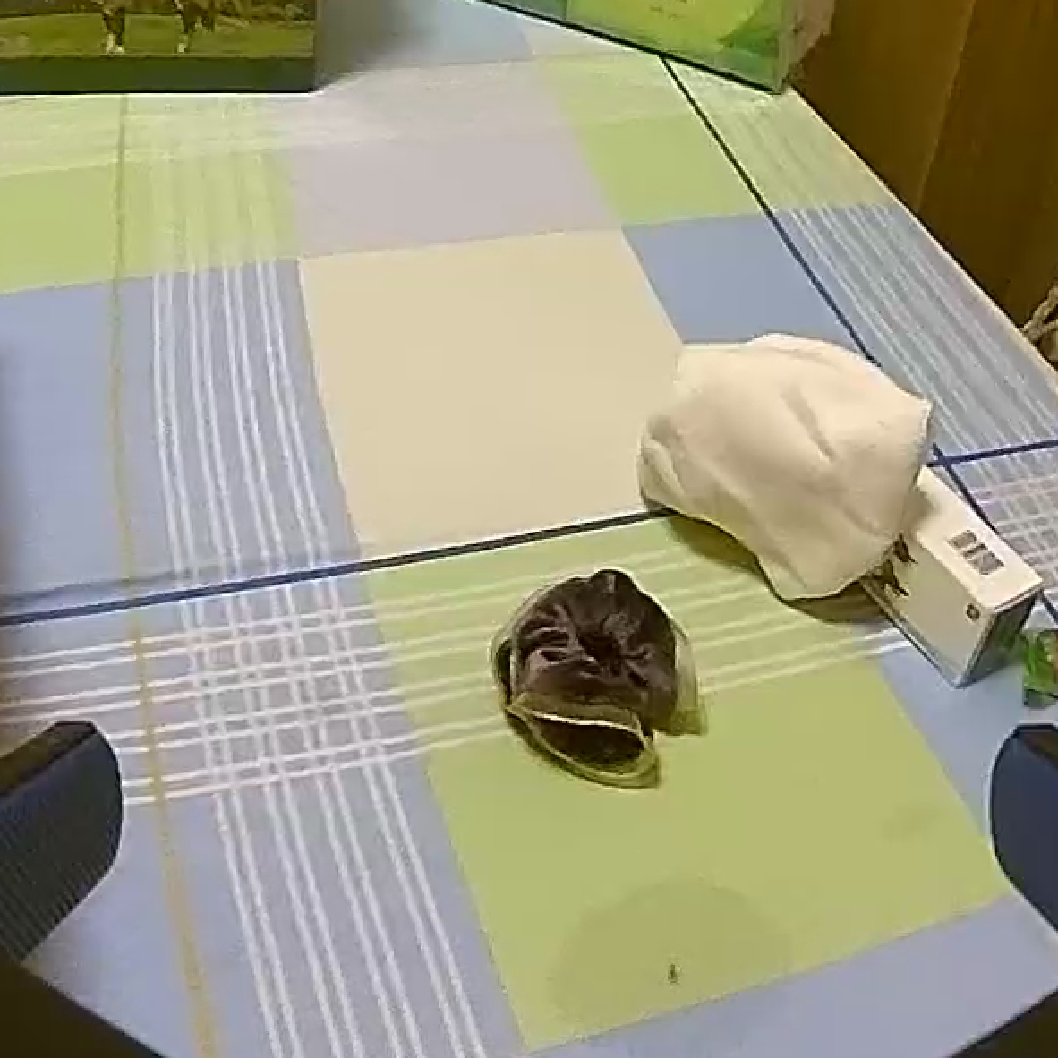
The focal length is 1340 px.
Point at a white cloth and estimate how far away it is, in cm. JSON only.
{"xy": [802, 457], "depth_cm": 39.8}
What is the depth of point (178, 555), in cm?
42.1
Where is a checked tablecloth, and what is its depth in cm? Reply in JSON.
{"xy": [418, 385], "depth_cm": 49.7}
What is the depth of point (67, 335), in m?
0.498
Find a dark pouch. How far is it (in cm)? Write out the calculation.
Position in the image: (597, 684)
Opposite edges: (532, 753), (664, 611)
Size in the image = √((664 − 532)² + (753 − 611)²) = 194 px
Real size ≈ 5.5 cm
Distance = focal length × real size ÷ size in the image = 1340 × 5.5 ÷ 194 = 38.0 cm
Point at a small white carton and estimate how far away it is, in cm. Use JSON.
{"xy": [964, 591], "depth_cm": 39.3}
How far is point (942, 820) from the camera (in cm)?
36.8
